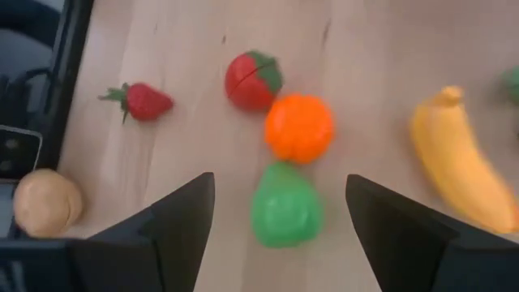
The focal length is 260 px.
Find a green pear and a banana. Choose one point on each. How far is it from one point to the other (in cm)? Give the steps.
Green pear: at (285, 206), depth ≈ 16.7 cm
Banana: at (456, 169), depth ≈ 17.0 cm
Difference in the image plane ≈ 11.4 cm
Depth difference = 17.0 − 16.7 = 0.3 cm
Straight-line distance = √(difference in the image plane² + depth difference²) = √(11.4² + 0.3²) = 11.4 cm
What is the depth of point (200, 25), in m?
0.25
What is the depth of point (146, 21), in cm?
25.6
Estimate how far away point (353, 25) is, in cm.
22.5
